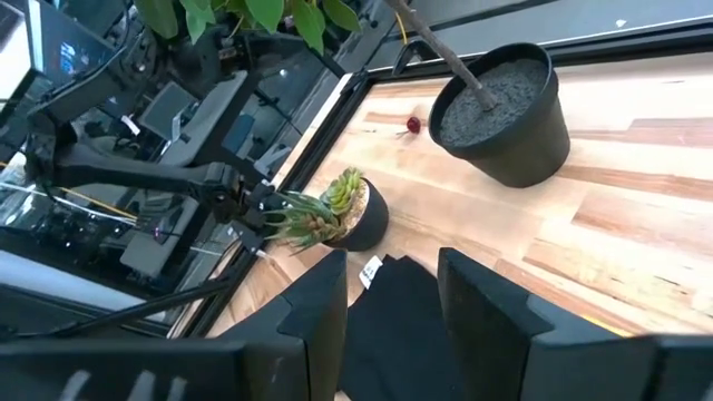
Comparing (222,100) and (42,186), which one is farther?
(222,100)

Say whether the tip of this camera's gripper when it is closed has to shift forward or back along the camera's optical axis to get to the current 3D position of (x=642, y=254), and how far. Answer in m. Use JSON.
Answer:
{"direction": "forward", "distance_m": 0.155}

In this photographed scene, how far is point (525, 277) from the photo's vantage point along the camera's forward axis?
0.317m

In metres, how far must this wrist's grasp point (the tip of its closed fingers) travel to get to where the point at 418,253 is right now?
0.320

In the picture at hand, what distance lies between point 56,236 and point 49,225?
104 millimetres

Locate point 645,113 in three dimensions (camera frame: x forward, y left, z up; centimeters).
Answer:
(31.9, -25.1, 7.8)

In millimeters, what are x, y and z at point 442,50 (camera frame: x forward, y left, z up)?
(298, -65, 124)

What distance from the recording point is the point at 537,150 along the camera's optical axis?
316 mm

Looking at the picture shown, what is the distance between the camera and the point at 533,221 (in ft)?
1.117

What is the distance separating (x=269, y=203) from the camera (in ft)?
2.399

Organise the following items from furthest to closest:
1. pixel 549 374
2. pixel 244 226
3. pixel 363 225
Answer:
1. pixel 244 226
2. pixel 363 225
3. pixel 549 374

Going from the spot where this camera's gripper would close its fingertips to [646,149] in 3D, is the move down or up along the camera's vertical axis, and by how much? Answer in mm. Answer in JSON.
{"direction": "up", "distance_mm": 62}

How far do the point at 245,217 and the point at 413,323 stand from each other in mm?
459

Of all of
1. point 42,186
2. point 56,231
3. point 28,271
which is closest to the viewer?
point 42,186

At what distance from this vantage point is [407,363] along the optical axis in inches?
13.30

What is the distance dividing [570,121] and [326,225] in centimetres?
29.1

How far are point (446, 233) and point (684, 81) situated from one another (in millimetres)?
251

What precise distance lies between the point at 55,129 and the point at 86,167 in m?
0.068

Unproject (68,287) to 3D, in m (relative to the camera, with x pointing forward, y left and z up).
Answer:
(2.873, 2.371, -0.699)

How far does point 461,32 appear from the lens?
7.967 ft

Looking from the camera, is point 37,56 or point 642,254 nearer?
point 642,254

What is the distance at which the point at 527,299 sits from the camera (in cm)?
7.1

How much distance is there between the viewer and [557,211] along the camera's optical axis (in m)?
0.329

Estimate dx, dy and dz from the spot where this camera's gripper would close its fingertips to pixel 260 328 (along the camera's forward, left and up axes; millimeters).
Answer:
(-48, 28, -3)

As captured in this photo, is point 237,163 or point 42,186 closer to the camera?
point 42,186

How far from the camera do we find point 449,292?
0.307 feet
